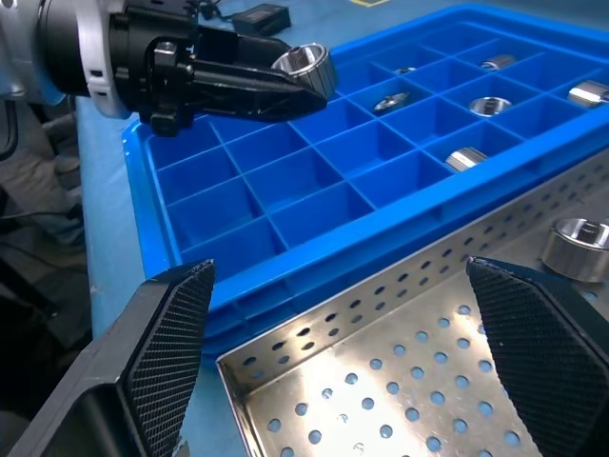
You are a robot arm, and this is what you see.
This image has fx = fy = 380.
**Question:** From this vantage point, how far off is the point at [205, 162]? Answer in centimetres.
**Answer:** Roughly 30.0 cm.

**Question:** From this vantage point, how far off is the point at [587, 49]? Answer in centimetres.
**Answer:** Roughly 30.5 cm.

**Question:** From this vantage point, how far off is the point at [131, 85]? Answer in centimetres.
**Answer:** Roughly 18.2 cm.

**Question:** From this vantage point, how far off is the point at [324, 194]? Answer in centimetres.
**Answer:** Roughly 24.7 cm.

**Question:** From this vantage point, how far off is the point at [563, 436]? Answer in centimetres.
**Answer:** Roughly 6.6 cm.

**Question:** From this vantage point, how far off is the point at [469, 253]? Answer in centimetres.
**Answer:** Roughly 22.1 cm.

